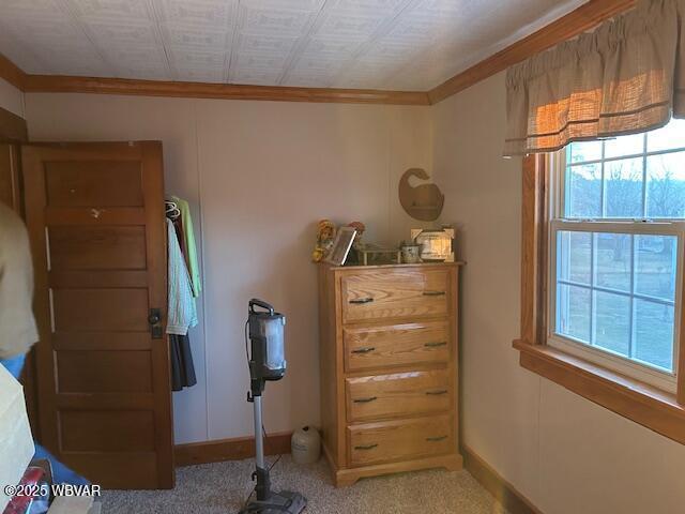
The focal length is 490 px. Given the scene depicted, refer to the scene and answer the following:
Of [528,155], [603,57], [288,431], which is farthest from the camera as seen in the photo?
[288,431]

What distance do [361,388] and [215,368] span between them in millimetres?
956

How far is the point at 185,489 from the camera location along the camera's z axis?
2.76 m

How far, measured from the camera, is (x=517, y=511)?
7.96ft

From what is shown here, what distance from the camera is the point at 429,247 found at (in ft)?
9.36

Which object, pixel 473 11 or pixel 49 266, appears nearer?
pixel 473 11

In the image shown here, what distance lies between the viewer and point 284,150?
307 cm

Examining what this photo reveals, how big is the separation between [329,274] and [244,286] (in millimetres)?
634

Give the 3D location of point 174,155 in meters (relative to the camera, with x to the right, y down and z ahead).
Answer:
(-1.00, -0.60, 2.92)

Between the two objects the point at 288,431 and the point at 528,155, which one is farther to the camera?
the point at 288,431

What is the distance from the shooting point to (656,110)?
1479mm

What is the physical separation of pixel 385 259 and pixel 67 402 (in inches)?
77.3

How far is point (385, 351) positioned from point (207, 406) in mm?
1206

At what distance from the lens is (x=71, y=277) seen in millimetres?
2680

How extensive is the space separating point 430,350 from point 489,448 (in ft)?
2.00

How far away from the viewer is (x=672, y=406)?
156cm

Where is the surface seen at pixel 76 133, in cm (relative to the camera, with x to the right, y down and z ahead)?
(-153, -71, 282)

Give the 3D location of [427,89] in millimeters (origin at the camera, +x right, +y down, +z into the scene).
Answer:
(547, -1077, 3150)

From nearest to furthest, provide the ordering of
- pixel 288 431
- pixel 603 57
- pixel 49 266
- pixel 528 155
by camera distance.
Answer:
pixel 603 57
pixel 528 155
pixel 49 266
pixel 288 431

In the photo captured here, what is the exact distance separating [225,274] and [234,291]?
12 centimetres

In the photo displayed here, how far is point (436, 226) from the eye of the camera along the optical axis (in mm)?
3215

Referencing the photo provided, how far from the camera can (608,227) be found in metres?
1.89

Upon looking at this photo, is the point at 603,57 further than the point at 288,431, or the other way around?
the point at 288,431
